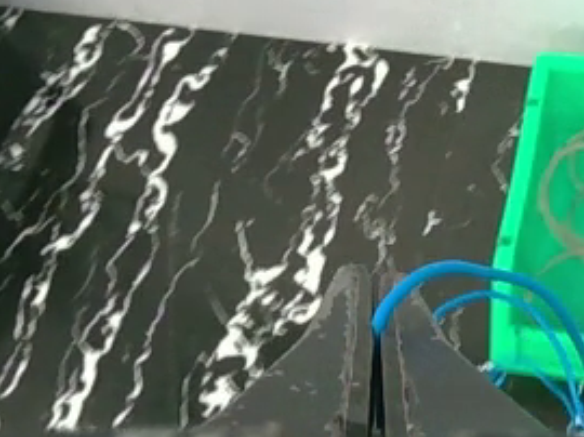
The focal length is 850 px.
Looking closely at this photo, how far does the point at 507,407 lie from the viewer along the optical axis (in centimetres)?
8.6

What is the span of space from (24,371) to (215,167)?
189mm

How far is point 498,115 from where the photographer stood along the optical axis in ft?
1.874

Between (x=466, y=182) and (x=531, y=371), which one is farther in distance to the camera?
(x=466, y=182)

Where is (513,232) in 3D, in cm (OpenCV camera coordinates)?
(12.0, 0.7, 44.9)

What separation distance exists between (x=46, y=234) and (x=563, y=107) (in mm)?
381

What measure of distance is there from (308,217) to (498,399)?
49.6 cm

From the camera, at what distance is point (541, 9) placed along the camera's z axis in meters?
0.519

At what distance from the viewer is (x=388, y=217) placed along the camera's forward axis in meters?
0.564

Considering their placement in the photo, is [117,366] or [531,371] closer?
[531,371]

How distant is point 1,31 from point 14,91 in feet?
0.157

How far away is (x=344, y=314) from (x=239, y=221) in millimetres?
481

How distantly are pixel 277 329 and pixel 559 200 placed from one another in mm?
198

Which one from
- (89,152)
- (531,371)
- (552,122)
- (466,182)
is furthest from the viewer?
(89,152)

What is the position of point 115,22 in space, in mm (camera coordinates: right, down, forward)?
(-145, -164, 719)

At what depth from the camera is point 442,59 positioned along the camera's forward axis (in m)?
0.605

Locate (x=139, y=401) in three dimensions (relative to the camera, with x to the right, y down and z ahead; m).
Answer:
(-0.096, 0.117, 0.563)

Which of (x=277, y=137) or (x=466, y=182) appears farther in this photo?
(x=277, y=137)

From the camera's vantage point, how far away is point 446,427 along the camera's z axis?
0.265 feet

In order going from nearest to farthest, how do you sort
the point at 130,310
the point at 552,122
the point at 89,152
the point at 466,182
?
the point at 552,122
the point at 466,182
the point at 130,310
the point at 89,152

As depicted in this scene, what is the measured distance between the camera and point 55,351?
1.965 ft

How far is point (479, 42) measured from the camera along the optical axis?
575 millimetres

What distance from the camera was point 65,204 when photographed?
0.651m
